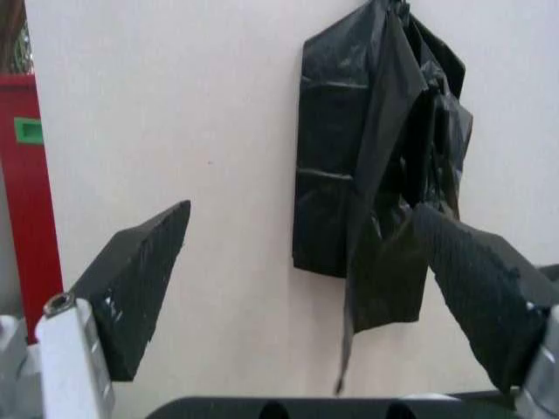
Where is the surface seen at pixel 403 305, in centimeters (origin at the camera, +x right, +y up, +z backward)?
(24.2, -13.4, -53.7)

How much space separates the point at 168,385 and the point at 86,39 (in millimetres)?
516

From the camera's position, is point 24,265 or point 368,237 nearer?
point 368,237

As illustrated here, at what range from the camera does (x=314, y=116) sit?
1.611 ft

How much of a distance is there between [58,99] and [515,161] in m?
0.893

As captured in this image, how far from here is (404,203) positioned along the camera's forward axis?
474 mm

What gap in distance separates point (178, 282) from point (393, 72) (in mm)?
472

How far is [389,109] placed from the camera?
0.421 metres

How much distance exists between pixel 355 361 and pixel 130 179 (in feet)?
1.876

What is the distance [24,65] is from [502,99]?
0.973m

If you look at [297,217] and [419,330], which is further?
[419,330]

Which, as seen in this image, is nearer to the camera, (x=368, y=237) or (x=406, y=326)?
(x=368, y=237)

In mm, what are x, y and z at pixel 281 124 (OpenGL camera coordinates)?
(8, 121, -521)

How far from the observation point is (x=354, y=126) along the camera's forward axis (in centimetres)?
47.8

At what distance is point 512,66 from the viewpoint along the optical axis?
561 mm

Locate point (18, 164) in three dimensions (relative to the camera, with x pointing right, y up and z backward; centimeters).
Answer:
(-54.5, 7.5, -58.9)

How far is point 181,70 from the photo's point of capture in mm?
475

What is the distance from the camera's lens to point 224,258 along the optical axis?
0.562m

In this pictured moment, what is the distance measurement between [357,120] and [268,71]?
0.168m

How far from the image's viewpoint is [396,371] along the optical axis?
0.698m

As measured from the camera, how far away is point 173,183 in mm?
514
